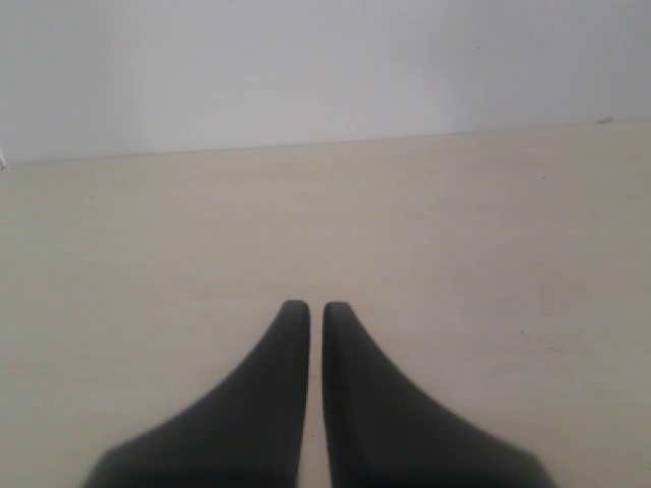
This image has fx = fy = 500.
The image puts the spot at pixel (406,355) at a depth of 0.351 metres.
Of the spot at pixel (558,177) and the spot at pixel (546,116), the camera is farther from the spot at pixel (546,116).
The scene depth at the spot at pixel (356,106) is 0.623 metres.
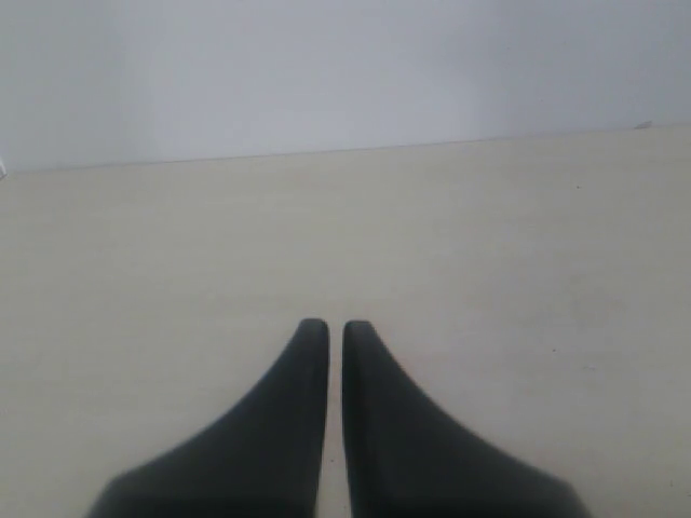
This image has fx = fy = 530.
The image puts the spot at pixel (390,447) at a depth of 0.067 metres.
Of the spot at pixel (335,62) and the spot at pixel (665,447), the camera is farther from the spot at pixel (335,62).
The scene depth at the spot at pixel (505,131) is 0.647 metres.
